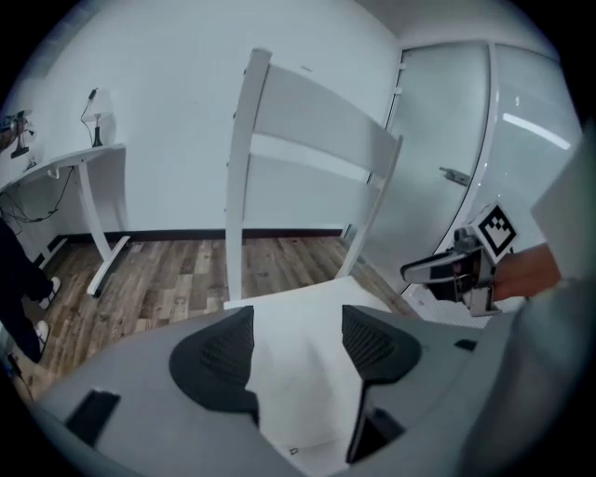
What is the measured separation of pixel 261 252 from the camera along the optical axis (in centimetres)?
116.4

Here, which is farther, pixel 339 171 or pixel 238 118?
pixel 339 171

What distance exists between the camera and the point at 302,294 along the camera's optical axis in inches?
14.14

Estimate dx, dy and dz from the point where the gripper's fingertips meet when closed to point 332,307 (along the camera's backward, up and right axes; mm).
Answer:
(-232, -131, 83)

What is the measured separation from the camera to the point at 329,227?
5.369ft

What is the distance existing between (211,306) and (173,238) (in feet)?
2.574

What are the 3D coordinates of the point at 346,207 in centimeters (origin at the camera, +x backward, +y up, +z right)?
(-30.7, 7.0, 11.1)

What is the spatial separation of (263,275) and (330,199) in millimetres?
825

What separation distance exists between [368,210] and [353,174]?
1183 mm

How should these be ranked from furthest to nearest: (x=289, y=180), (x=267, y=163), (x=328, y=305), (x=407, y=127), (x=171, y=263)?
(x=407, y=127) > (x=171, y=263) > (x=328, y=305) > (x=289, y=180) > (x=267, y=163)

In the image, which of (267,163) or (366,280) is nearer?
(267,163)

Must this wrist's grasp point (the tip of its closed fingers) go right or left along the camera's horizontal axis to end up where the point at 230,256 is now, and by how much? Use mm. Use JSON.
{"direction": "left", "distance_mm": 129}

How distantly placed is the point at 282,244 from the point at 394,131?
63.00 inches

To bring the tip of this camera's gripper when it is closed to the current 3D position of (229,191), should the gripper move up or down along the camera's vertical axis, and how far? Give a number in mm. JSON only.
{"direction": "up", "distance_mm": 118}

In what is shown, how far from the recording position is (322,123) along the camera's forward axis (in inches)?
7.51

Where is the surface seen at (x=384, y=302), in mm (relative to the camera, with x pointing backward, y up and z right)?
(-1017, -545, 723)

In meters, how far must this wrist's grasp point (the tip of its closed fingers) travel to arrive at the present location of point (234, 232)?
0.166

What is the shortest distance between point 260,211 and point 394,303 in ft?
4.450

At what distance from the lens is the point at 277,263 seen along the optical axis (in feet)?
3.613

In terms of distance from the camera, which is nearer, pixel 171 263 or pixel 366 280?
pixel 171 263

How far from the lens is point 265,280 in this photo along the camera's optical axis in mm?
926

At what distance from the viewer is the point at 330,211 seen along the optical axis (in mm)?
292

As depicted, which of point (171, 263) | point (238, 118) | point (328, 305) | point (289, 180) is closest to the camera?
point (238, 118)

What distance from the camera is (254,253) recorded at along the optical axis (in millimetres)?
1135

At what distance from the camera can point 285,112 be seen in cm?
16.1

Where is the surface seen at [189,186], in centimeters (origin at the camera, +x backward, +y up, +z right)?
(-87.0, 38.4, -81.8)

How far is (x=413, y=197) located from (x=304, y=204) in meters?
1.286
